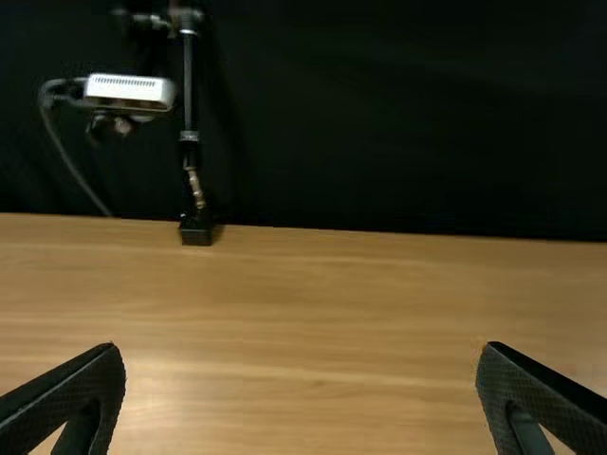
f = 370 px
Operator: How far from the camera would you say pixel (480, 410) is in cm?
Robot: Roughly 39.3cm.
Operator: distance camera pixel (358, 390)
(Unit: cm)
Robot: Roughly 41.1cm.
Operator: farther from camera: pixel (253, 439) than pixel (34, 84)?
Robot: No.
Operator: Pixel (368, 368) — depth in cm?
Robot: Roughly 42.7cm.
